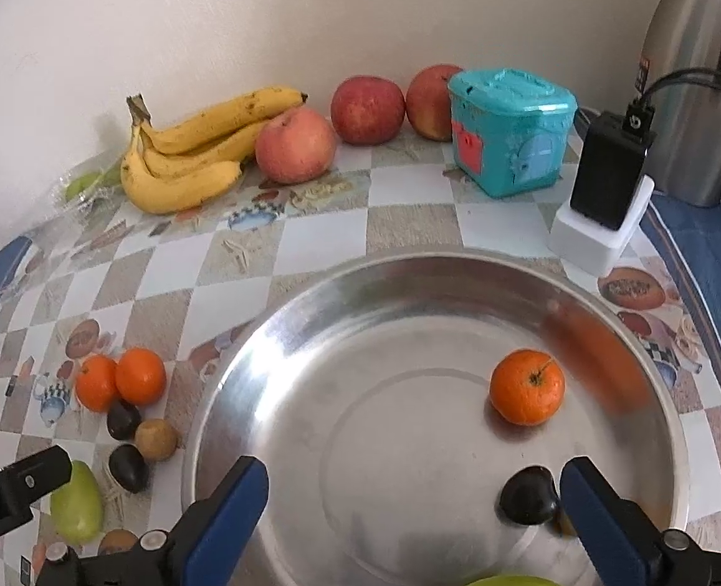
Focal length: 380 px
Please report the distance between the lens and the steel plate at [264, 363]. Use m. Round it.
0.20 m
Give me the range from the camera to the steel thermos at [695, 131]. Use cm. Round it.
22 cm
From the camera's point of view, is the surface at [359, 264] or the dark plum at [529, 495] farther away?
The surface at [359, 264]
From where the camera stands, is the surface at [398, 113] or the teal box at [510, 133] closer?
The teal box at [510, 133]
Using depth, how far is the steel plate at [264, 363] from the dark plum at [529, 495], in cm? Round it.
15 cm
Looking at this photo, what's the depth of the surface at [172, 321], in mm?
260 mm
